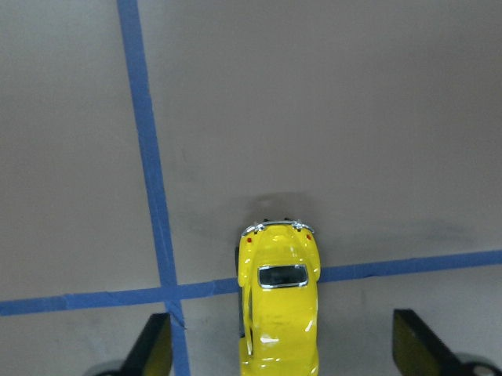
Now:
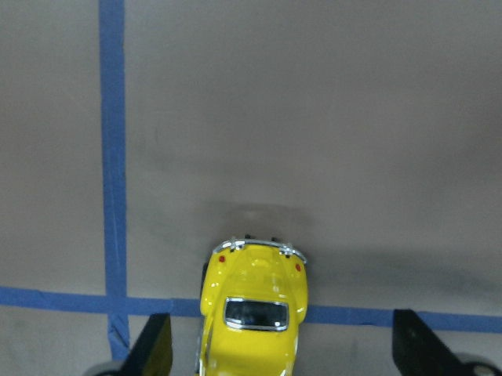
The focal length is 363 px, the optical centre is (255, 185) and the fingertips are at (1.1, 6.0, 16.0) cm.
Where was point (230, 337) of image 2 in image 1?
[266, 296]
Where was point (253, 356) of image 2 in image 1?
[285, 306]
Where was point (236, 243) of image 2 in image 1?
[258, 226]
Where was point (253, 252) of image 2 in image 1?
[272, 231]
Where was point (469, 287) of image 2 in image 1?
[445, 233]
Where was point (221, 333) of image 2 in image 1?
[259, 294]
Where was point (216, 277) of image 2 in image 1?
[247, 254]
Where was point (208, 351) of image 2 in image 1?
[251, 311]
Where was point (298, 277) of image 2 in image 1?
[310, 244]
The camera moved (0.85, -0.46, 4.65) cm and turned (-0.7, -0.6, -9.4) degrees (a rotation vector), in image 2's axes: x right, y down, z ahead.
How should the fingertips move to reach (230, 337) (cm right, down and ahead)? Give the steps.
In image 1: (266, 296)
Lens distortion: small
Corrected for the turn = (266, 296) rotated by (0.7, 0.6, 9.4) degrees = (252, 292)
Shift in y = 292 - 337 = -45 px
Pixels from centre = 292 - 185 = 107 px
Depth = (focal length × move down - pixels from centre × move ahead) / shift = (363 × (-0.46) - 107 × 4.65) / (-45) = (-166.98 - 497.55) / (-45) = -664.53 / (-45) = 14.8 cm
Right of the camera = (x - centre x) × depth / focal length = (230 - 255) × 14.8 / 363 = -1.0 cm
Down from the camera = (y - centre y) × depth / focal length = (337 - 185) × 14.8 / 363 = 6.2 cm
From the fingertips = (right, down, depth) - fingertips = (-1.0, 6.2, 14.8) - (1.1, 6.0, 16.0) = (-2.1, 0.2, -1.2) cm
Between the fingers? maybe
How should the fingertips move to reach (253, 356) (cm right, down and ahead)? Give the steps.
In image 1: (285, 306)
Lens distortion: small
Corrected for the turn = (285, 306) rotated by (0.7, 0.6, 9.4) degrees = (269, 305)
Shift in y = 305 - 356 = -51 px
Pixels from centre = 305 - 185 = 120 px
Depth = (focal length × move down - pixels from centre × move ahead) / shift = (363 × (-0.46) - 120 × 4.65) / (-51) = (-166.98 - 558) / (-51) = -724.98 / (-51) = 14.2 cm
Right of the camera = (x - centre x) × depth / focal length = (253 - 255) × 14.2 / 363 = -0.1 cm
Down from the camera = (y - centre y) × depth / focal length = (356 - 185) × 14.2 / 363 = 6.7 cm
From the fingertips = (right, down, depth) - fingertips = (-0.1, 6.7, 14.2) - (1.1, 6.0, 16.0) = (-1.2, 0.7, -1.8) cm
Between the fingers? yes
